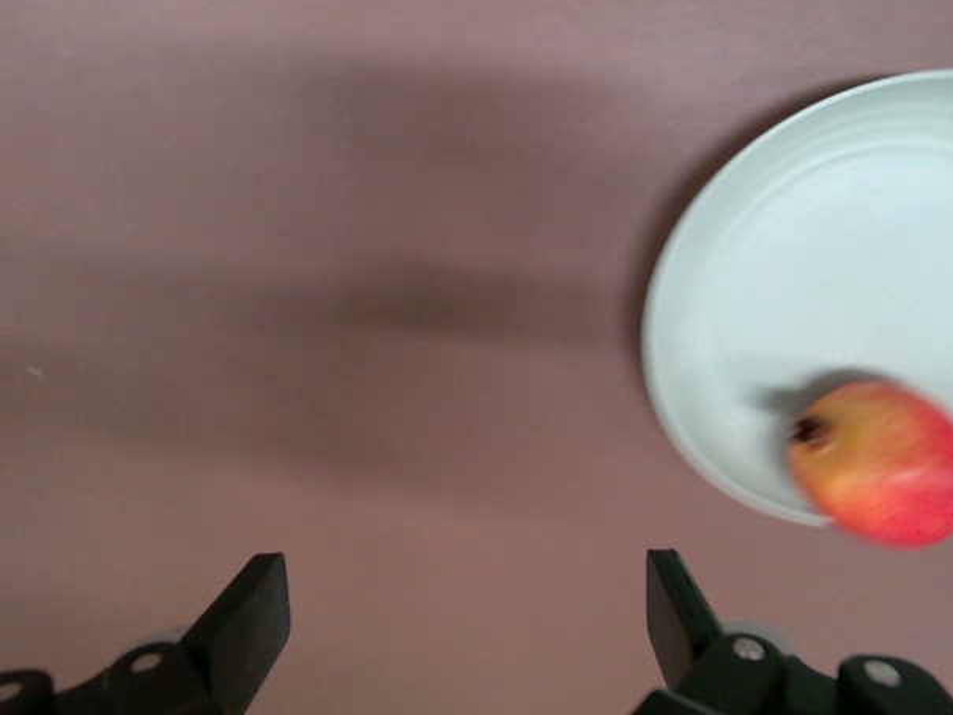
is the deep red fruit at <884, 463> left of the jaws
no
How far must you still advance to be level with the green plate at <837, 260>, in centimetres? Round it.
Approximately 14 centimetres.
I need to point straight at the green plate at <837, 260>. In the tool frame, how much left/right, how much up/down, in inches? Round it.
Shift 7 inches right and 3 inches up.
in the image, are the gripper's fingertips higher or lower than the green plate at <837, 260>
In the image, the gripper's fingertips appear lower than the green plate at <837, 260>.
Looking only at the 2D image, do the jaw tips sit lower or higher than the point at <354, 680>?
The jaw tips are higher in the 2D image.
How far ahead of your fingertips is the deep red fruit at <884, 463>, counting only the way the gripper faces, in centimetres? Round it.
It's 10 centimetres.
